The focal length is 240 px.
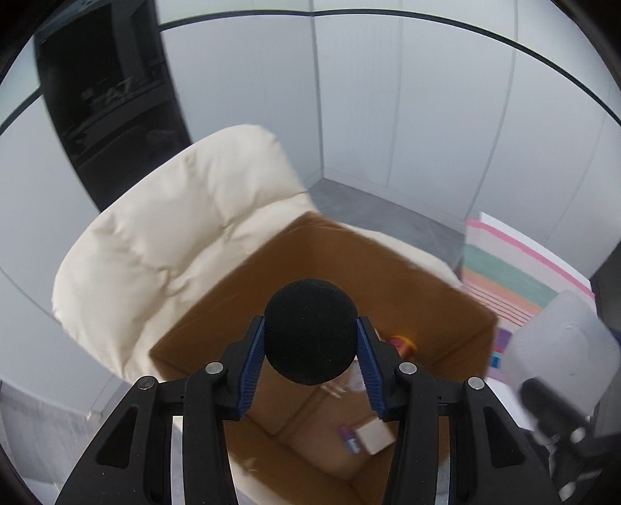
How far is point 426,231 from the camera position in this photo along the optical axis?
1.115m

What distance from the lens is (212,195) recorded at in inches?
15.00

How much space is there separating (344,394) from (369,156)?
1137 mm

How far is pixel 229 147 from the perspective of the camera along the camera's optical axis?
37.0 centimetres

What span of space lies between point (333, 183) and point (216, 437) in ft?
4.804

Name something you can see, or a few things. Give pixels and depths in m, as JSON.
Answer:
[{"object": "cream padded chair", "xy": [175, 218], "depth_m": 0.334}, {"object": "open cardboard box", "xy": [458, 307], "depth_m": 0.256}, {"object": "black foam ball", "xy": [311, 330], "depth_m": 0.117}]

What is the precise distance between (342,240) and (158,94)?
2314 millimetres

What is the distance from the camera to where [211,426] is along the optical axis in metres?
0.050

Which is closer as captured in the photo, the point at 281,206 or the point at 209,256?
the point at 209,256

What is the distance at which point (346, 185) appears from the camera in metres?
1.381

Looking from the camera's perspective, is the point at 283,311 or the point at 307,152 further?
the point at 307,152

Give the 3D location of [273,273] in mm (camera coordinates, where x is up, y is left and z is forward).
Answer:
(-13, 49, 321)

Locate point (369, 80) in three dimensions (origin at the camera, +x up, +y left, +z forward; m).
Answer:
(0.821, -0.273, 0.816)

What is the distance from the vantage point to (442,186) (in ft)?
3.245

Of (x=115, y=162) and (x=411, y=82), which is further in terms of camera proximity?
(x=411, y=82)

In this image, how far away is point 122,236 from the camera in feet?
0.905

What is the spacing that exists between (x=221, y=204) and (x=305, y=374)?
0.358 metres

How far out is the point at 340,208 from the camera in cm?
125.2
